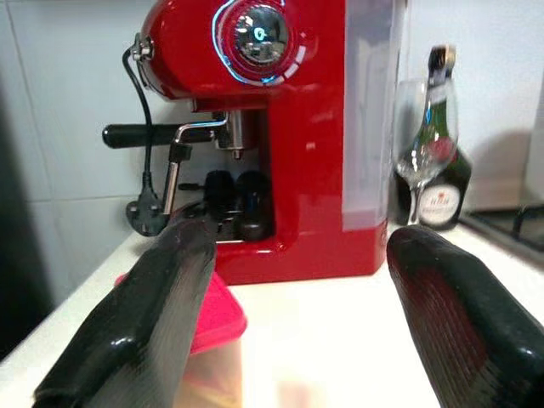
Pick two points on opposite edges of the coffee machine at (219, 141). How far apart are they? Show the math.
Actual span ≈ 32.2 cm
Opposite edges: (105, 141), (388, 141)
Span in the image = 388 − 105 = 283 px
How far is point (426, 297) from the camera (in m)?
0.077
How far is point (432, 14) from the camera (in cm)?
51.5
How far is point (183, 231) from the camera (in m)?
0.088
